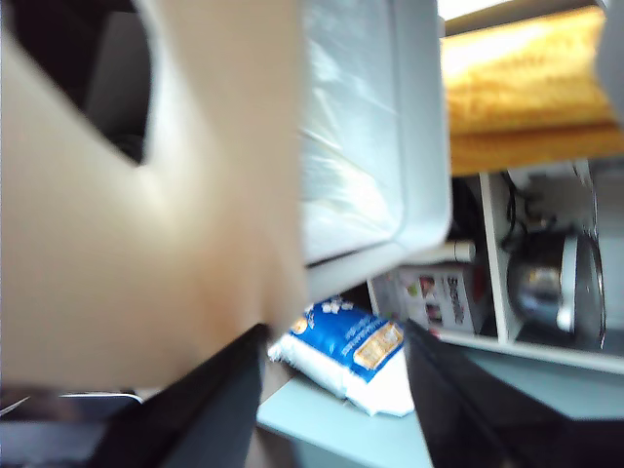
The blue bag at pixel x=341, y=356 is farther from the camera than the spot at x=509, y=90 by 21.0 inches.
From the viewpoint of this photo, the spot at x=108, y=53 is 12.2 inches away.
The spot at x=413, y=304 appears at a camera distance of 43.9 inches.
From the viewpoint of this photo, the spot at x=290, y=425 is 38.8 inches away.
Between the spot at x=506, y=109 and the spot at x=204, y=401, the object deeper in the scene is the spot at x=506, y=109.
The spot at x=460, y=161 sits 22.4 inches from the camera.
